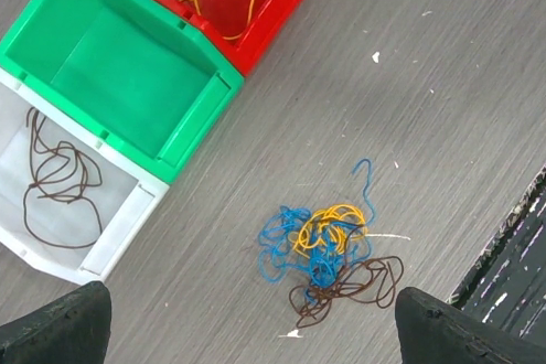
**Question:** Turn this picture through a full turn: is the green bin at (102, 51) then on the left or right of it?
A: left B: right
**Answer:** A

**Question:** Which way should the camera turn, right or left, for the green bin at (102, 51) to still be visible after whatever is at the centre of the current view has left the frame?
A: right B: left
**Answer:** B

